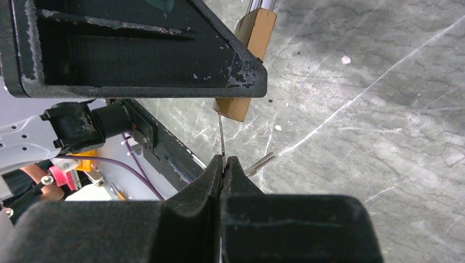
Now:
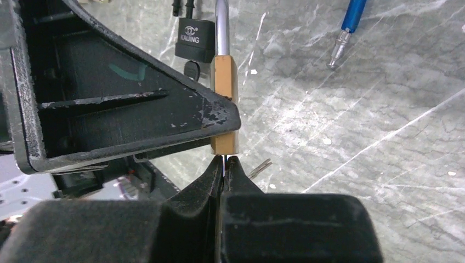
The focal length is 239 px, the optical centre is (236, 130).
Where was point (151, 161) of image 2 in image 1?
[152, 113]
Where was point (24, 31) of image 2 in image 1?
out of view
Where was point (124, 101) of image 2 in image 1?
moved
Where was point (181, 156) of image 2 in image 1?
[180, 104]
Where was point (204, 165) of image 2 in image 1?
[204, 111]
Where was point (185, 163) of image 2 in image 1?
[184, 111]
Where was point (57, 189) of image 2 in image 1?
[57, 138]
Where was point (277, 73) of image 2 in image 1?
out of view
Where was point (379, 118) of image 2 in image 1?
[422, 13]
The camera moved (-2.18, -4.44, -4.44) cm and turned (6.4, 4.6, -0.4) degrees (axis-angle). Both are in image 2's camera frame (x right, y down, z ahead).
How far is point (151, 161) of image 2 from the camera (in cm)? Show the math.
In image 1: (152, 113)
Lens distortion: small
With the camera's turn undone = (152, 113) rotated by (-6.4, -4.6, 0.4) degrees = (130, 139)
Parallax in y = 139 - 161 = -22 px
Pixels from centre = 139 - 130 = 9 px
Depth = (focal length * move down - pixels from centre * move ahead) / parallax = (239 * (-4.44) - 9 * (-4.44)) / (-22) = (-1061.16 - (-39.96)) / (-22) = -1021.2 / (-22) = 46.4 cm
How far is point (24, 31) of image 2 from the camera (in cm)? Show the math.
In image 1: out of view, so can't triangulate
Depth ~ 9.0 cm
